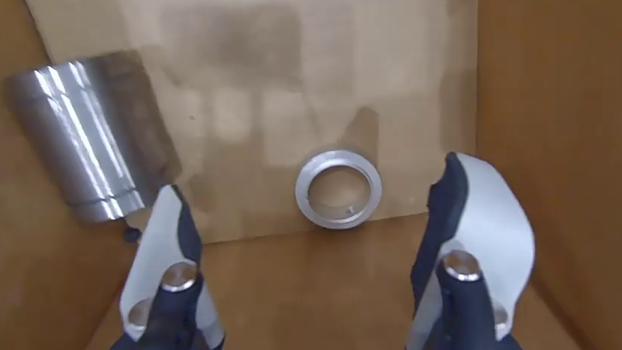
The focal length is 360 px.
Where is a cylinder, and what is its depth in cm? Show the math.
Position in the image: (90, 118)
Edges: (68, 61), (123, 215)
Span in the image = sqrt((123 - 68)^2 + (215 - 61)^2) = 164 px
Physical span: about 6.9 cm
Depth = focal length * physical span / span in the image = 360 * 6.9 / 164 = 15.1 cm
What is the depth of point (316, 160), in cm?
19.7
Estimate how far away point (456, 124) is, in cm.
20.0
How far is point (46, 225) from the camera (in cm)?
16.1
